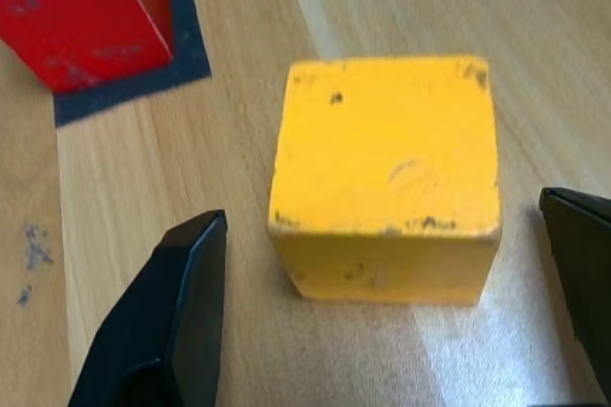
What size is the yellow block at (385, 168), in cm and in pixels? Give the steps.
True size ≈ 5.2 cm
Edges: (385, 59), (385, 300)
Size in the image = 300 − 59 = 241 px
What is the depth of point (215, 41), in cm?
17.6
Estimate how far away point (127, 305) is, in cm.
8.8
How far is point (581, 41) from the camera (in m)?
0.157
